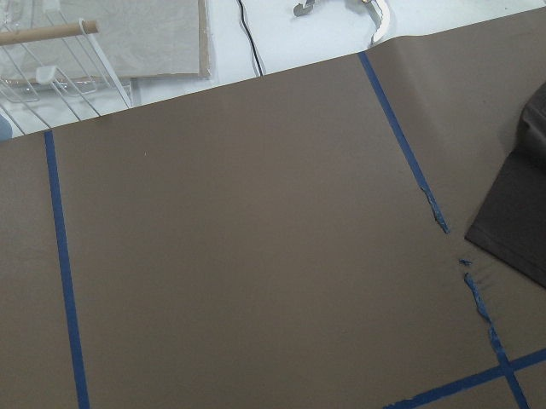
Need depth of the spot at (488, 56) from the camera. Tell me briefly.
Answer:
From the lens, the spot at (488, 56) is about 51.8 cm away.
How far away does the spot at (220, 151) sit from the point where this was shot? Tell me briefly.
Answer:
The estimated depth of the spot at (220, 151) from the camera is 46.8 cm.
How far does the camera sit from the spot at (220, 33)? Tell me briefly.
Answer:
From where the picture was taken, the spot at (220, 33) is about 65.0 cm away.
Distance between the spot at (346, 325) and the spot at (220, 151) please
Tell me briefly.
Answer:
The distance from the spot at (346, 325) to the spot at (220, 151) is 24.1 cm.
Checking: how far is the spot at (346, 325) from my camera right now? Tell me briefly.
Answer:
The estimated depth of the spot at (346, 325) from the camera is 40.4 cm.
Depth reading at the spot at (258, 392)? Tell me briefly.
Answer:
The distance between the lens and the spot at (258, 392) is 38.3 cm.
From the camera, how far is the spot at (406, 351)? Tell me briefly.
Answer:
The estimated depth of the spot at (406, 351) from the camera is 39.6 cm.
